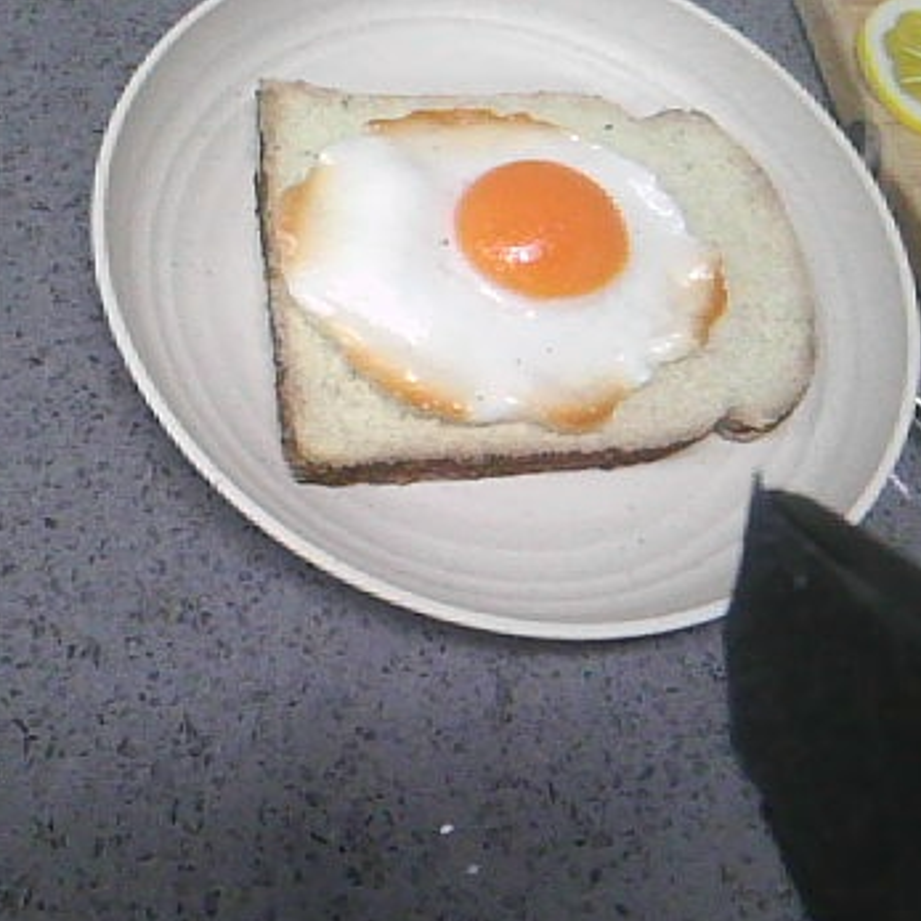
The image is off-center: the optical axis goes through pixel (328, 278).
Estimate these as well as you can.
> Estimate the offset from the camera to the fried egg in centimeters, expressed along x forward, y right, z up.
(30.2, 4.1, 0.1)
